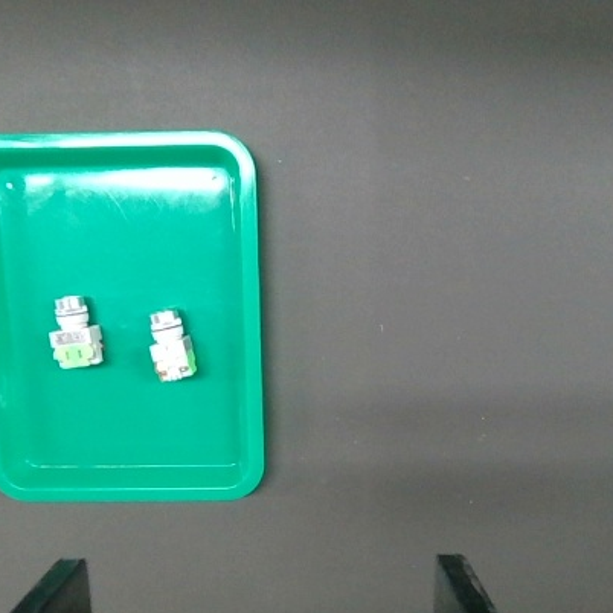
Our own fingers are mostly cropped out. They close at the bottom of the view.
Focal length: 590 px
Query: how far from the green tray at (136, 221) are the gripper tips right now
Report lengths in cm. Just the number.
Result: 44.6
